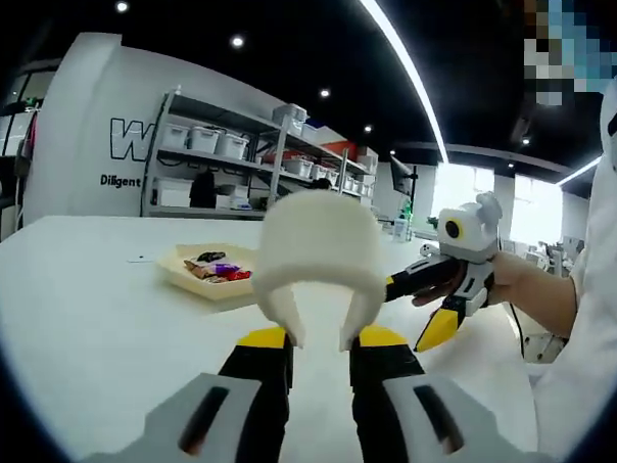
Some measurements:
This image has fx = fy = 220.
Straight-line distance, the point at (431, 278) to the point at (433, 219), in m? approx. 3.89 m
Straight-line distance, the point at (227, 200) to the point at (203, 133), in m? approx. 0.84 m
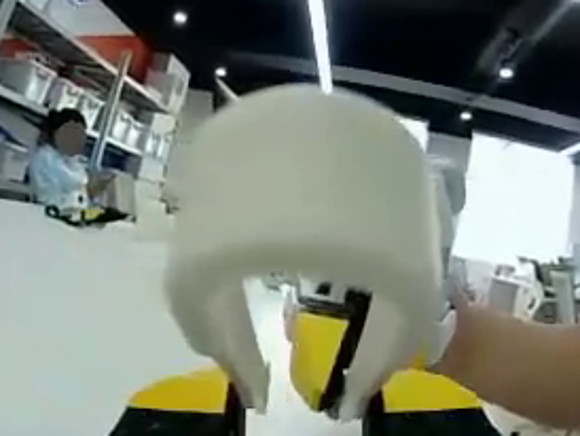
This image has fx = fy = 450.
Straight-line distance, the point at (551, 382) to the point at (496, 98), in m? approx. 5.28 m
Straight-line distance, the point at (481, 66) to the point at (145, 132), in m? approx. 3.62 m
